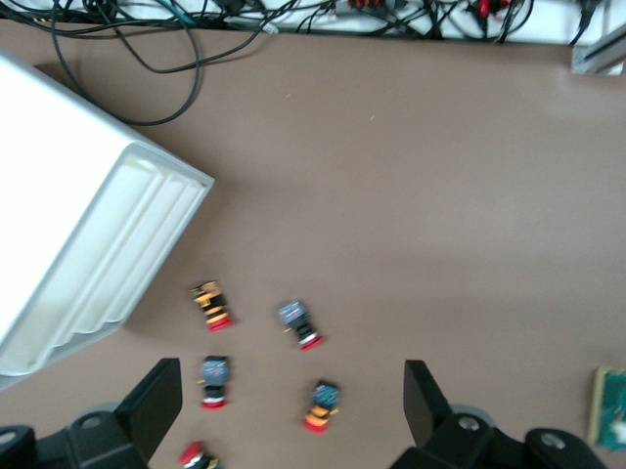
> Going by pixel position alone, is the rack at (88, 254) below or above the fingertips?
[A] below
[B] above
[B] above
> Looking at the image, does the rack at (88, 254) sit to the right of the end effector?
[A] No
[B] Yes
[A] No
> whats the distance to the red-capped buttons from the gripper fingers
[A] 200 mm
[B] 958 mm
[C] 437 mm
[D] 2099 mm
[C] 437 mm
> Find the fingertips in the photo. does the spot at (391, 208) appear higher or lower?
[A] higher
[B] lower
[A] higher
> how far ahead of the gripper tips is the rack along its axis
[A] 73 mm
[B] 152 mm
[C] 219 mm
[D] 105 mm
[C] 219 mm
